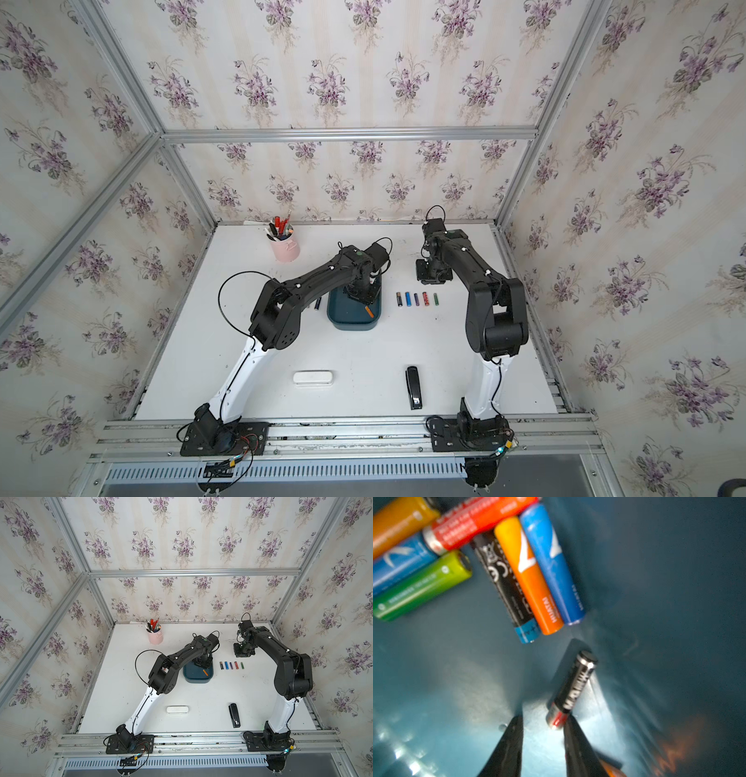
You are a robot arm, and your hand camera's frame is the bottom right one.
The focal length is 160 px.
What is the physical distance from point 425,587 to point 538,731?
93 mm

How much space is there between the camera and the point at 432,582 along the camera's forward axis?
0.187ft

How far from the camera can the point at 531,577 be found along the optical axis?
0.060 meters

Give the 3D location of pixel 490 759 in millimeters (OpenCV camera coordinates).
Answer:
(-28, 46, 61)

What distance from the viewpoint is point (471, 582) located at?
0.068m

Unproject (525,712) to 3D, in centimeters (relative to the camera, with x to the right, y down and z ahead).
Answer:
(-2.1, 4.2, 9.2)

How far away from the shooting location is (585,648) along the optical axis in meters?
0.082

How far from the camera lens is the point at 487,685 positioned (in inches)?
3.33

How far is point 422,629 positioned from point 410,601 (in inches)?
0.70

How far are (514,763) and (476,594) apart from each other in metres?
0.076

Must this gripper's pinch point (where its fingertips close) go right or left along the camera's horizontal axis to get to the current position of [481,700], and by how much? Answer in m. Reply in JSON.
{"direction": "left", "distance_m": 0.037}

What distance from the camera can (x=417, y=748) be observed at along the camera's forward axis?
0.096 metres

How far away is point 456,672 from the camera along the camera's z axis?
8.1cm

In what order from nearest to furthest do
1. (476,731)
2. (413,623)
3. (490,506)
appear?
(490,506) < (413,623) < (476,731)

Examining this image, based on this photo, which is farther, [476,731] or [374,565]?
[476,731]

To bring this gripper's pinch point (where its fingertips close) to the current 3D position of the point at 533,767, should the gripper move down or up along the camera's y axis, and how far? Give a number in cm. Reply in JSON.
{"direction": "down", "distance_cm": 3.5}

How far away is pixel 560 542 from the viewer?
0.213 ft

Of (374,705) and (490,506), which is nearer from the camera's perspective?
(490,506)

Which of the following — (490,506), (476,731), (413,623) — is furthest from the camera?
(476,731)

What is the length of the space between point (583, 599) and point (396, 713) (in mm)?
124

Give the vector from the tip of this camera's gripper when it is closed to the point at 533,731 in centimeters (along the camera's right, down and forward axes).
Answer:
(-0.8, 0.6, 0.2)

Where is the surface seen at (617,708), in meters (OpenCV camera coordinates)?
(0.032, 0.038, 0.093)

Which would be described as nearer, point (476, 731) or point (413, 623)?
point (413, 623)

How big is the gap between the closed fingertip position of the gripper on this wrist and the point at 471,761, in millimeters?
60

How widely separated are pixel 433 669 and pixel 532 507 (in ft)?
0.284

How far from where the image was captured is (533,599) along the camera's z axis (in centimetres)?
6.2

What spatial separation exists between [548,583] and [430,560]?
0.152 ft
